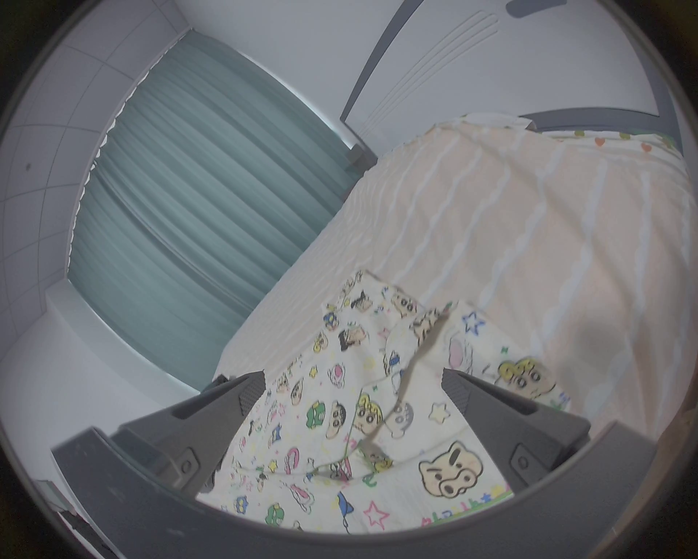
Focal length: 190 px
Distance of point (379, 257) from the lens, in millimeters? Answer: 422 mm
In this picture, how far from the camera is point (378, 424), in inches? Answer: 6.9 in
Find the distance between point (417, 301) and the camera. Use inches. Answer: 10.5 in
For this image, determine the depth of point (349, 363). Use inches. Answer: 10.6 in
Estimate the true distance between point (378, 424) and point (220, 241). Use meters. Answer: 1.745 m
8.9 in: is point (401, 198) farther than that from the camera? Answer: Yep
